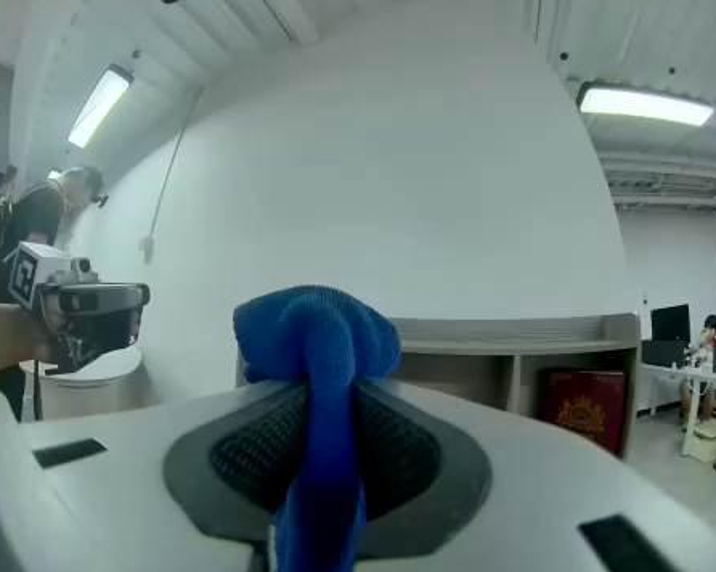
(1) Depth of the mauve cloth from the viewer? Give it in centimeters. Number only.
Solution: not visible
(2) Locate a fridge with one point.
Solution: not in the image
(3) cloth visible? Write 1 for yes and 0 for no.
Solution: 1
